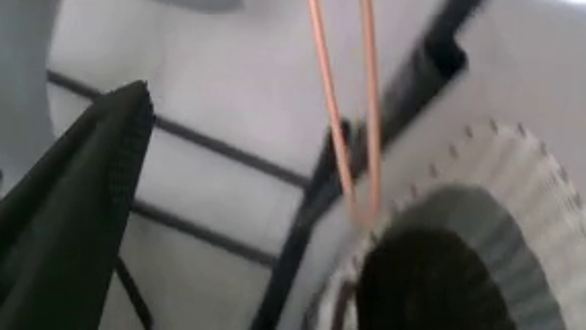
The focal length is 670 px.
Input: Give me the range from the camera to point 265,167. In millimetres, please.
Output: about 1146 millimetres
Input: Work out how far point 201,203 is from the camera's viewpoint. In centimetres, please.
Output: about 112.2 centimetres
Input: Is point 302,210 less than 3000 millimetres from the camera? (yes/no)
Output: yes
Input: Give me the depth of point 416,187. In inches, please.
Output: about 27.5 inches
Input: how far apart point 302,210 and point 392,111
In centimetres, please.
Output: about 64.3 centimetres
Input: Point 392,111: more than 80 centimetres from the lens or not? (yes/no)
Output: no
